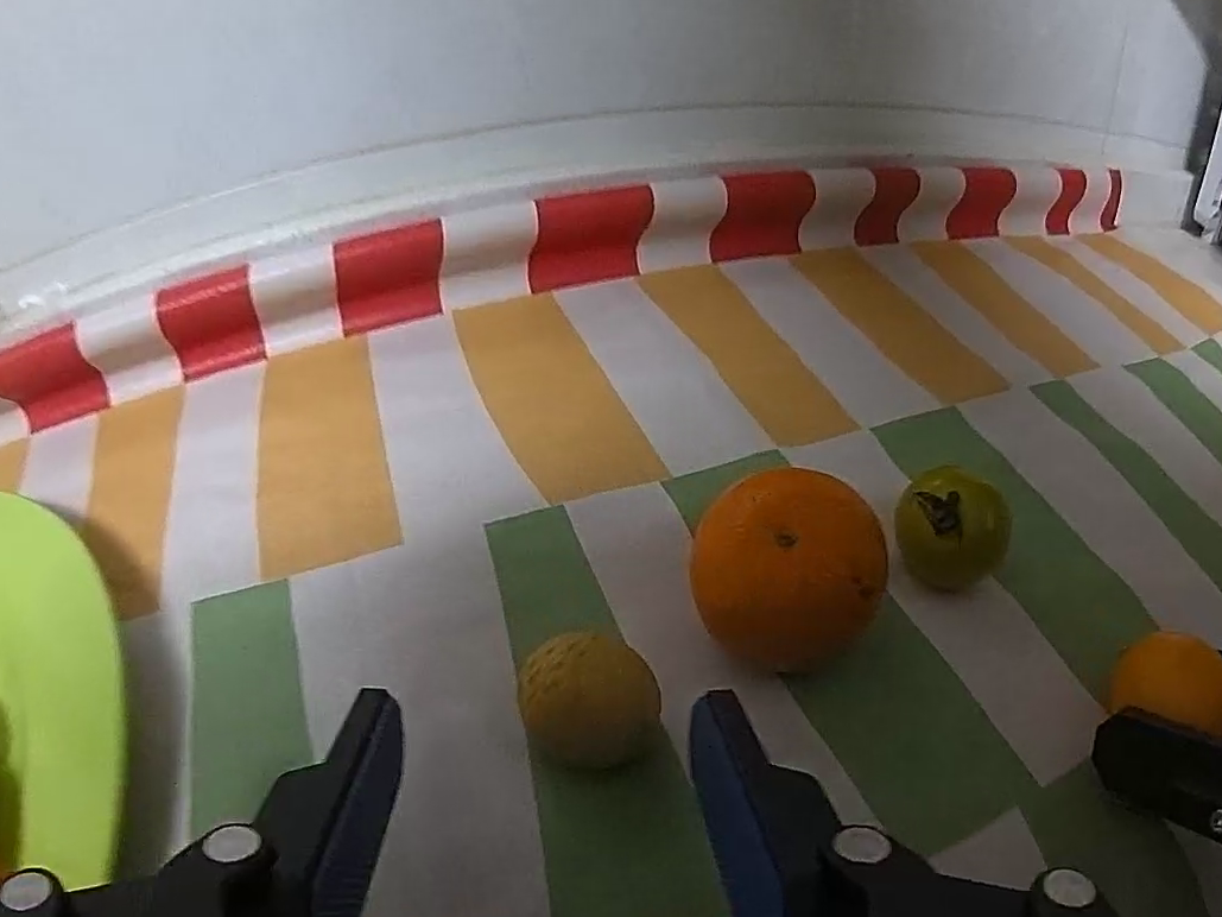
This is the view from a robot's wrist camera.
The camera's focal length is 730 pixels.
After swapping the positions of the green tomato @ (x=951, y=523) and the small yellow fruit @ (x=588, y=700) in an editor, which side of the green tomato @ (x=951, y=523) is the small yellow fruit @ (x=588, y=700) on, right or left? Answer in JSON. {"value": "right"}
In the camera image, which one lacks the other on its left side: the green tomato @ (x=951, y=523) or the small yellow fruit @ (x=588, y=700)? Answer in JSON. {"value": "the small yellow fruit"}
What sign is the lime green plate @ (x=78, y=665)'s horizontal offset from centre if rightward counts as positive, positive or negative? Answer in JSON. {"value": "negative"}
